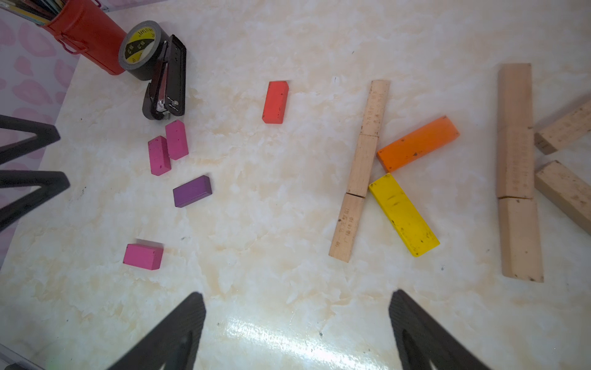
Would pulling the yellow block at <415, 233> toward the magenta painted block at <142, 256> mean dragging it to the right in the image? no
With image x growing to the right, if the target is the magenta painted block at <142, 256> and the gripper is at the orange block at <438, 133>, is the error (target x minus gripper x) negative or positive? negative
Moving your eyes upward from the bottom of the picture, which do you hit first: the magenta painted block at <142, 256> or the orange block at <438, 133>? the magenta painted block
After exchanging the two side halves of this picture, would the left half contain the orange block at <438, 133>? yes
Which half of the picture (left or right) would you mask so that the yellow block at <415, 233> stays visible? left
